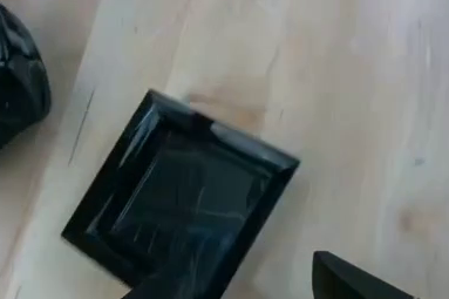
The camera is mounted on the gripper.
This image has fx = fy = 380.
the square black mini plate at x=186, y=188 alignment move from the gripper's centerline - 2.4 cm to the left; 1.6 cm up
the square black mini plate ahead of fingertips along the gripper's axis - 2.8 cm
